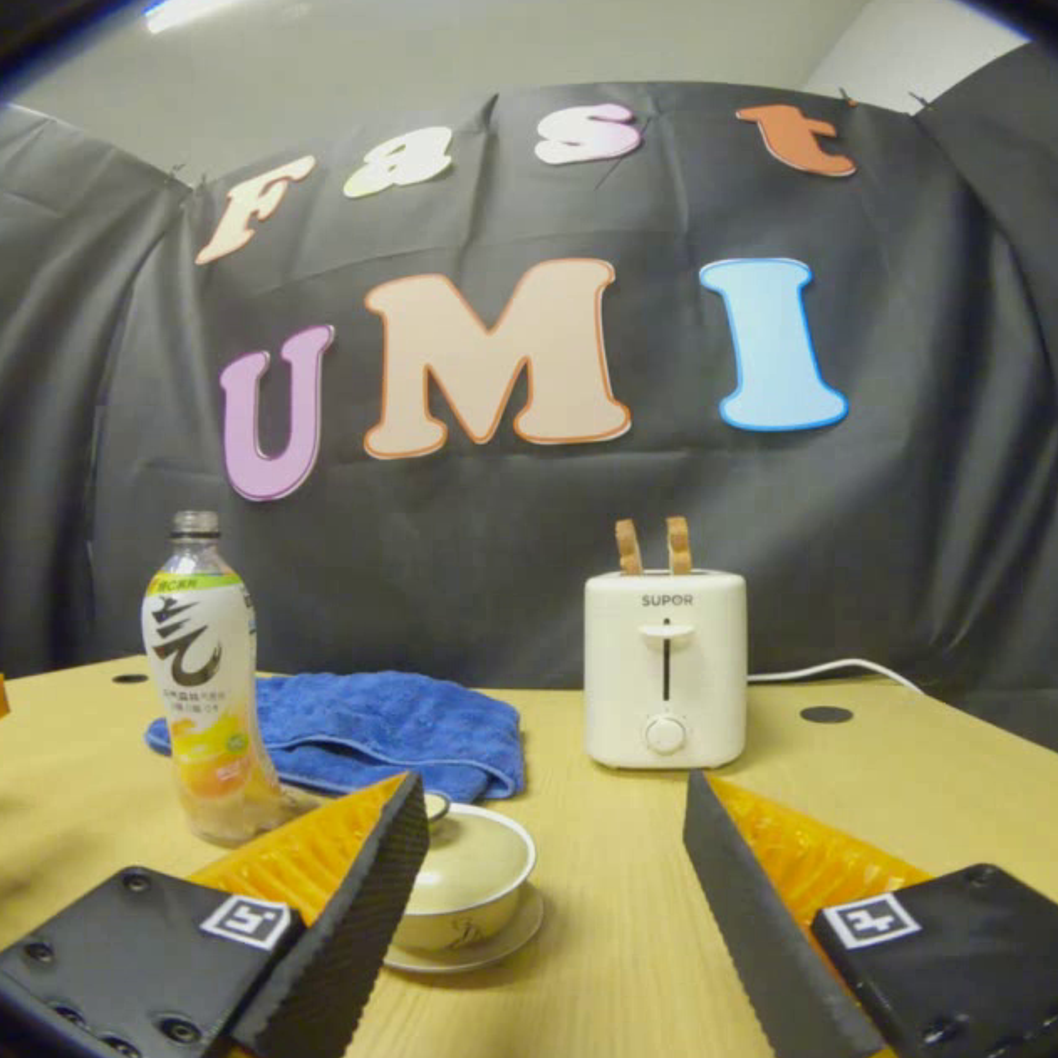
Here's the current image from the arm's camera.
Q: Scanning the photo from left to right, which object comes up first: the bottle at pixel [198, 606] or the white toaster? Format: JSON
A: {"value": "the bottle"}
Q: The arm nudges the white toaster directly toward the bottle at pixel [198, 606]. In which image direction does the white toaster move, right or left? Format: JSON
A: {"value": "left"}
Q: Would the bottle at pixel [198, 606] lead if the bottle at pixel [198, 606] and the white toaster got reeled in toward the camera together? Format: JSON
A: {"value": "yes"}
